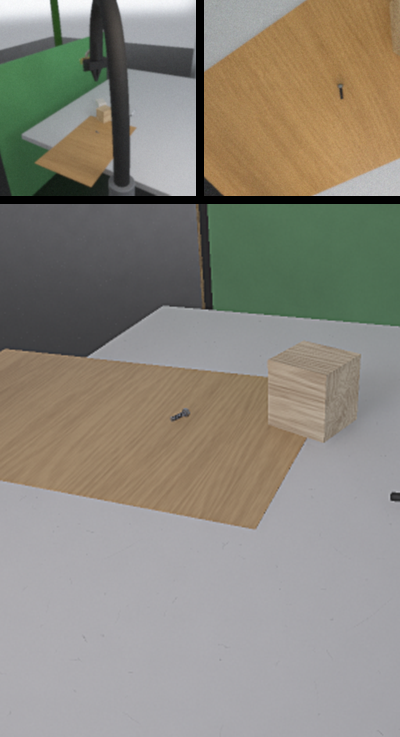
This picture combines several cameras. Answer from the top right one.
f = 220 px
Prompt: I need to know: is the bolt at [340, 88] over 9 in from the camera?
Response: yes

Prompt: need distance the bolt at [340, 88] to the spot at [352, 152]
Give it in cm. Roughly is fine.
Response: Estimated: 11 cm.

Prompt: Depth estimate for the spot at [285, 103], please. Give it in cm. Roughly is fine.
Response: Somewhere near 35 cm.

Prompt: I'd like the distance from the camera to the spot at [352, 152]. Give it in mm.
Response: That's 348 mm.

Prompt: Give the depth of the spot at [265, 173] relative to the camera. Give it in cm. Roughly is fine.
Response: About 39 cm.

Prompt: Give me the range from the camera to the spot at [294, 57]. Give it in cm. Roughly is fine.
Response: The camera is 32 cm from the spot at [294, 57].

